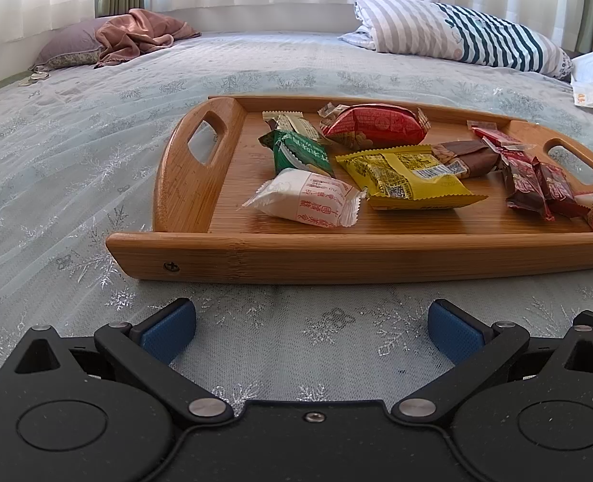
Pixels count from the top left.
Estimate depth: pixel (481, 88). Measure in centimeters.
44.3 cm
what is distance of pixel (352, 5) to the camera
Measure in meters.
1.309 m
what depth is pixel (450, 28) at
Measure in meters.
0.961 m
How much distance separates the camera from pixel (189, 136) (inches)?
9.0 in
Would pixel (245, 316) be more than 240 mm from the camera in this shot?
no
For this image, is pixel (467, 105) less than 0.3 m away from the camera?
no
